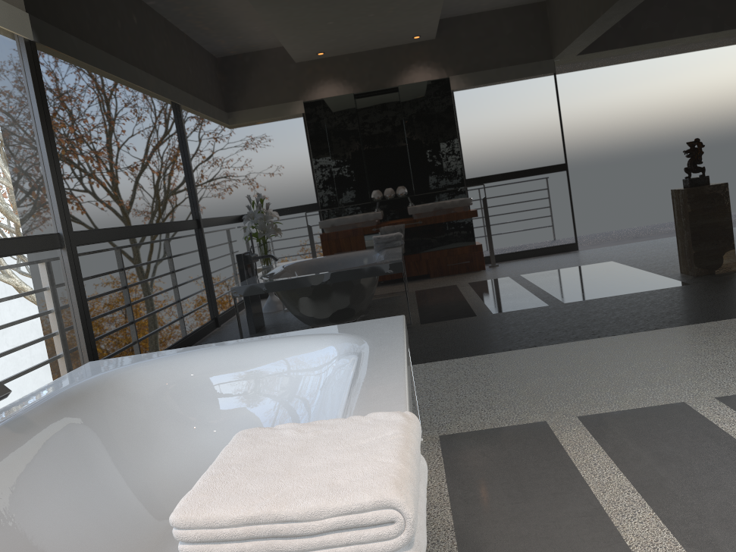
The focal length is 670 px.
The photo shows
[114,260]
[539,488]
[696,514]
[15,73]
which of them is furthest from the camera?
[15,73]

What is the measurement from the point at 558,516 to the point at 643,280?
225 cm

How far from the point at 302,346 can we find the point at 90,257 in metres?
2.00

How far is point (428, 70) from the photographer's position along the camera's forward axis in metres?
3.74

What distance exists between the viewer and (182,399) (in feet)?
8.37

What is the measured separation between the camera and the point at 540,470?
2.25 metres

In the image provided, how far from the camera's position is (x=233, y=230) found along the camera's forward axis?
3896 mm

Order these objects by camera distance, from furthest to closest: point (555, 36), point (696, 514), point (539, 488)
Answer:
point (555, 36)
point (539, 488)
point (696, 514)

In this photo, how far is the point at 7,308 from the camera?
4746mm

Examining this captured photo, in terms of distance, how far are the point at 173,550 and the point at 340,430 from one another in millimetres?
1289

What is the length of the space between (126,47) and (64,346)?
4338mm

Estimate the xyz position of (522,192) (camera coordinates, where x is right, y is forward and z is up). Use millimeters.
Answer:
(875, 3794, 474)

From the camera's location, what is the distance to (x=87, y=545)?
6.37ft

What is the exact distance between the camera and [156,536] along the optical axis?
215cm

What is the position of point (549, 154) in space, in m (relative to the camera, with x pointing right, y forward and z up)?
(1.02, 3.76, 0.68)

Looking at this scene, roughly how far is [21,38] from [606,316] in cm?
366

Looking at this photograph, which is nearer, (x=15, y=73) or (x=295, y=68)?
(x=295, y=68)

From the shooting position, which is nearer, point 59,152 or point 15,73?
point 59,152

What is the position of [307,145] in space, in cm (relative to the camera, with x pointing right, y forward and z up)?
(-35, 382, 74)

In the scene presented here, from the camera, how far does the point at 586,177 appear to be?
3770 mm

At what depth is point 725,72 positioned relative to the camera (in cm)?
367

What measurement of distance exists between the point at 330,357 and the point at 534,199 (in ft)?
6.17
